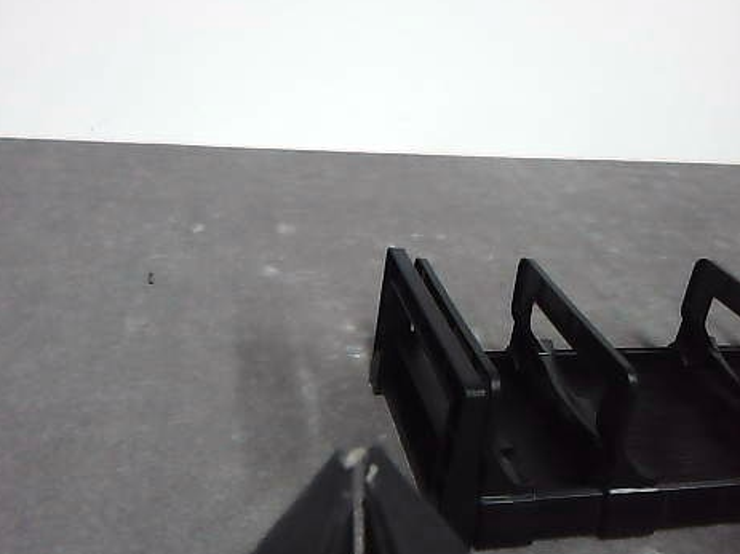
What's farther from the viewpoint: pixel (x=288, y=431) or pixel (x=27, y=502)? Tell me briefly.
Pixel (x=288, y=431), by depth.

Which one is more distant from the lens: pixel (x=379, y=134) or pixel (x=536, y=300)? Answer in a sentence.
It would be pixel (x=379, y=134).

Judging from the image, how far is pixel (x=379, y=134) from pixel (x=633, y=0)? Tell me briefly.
Estimated: 10.9 inches.

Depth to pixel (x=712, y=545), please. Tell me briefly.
Around 11.9 inches.

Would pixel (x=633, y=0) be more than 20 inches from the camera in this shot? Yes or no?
Yes.

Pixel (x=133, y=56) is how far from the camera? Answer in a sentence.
I'd say 26.2 inches.

